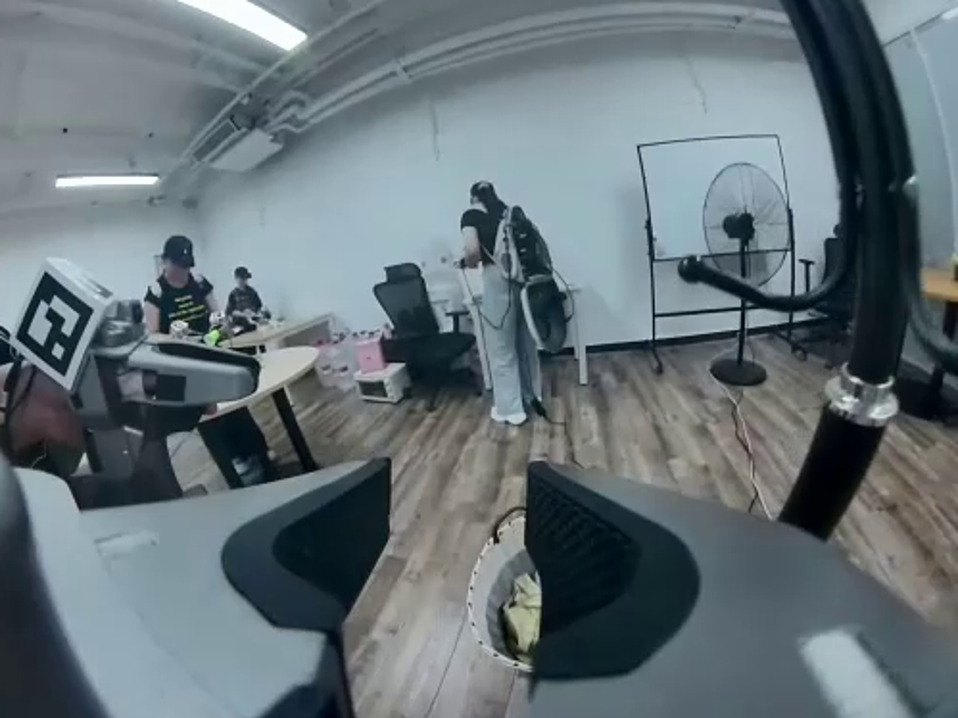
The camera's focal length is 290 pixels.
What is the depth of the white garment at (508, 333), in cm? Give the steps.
Physical size ~ 91.0 cm
Opposite edges: (499, 269), (521, 413)
Size in pixels = sqrt((521 - 499)**2 + (413 - 269)**2) = 146 px
Depth = focal length * physical size / size in pixels = 290 * 91.0 / 146 = 180.8 cm
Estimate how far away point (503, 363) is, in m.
1.75
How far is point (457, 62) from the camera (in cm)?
186.7
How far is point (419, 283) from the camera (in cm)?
251.8
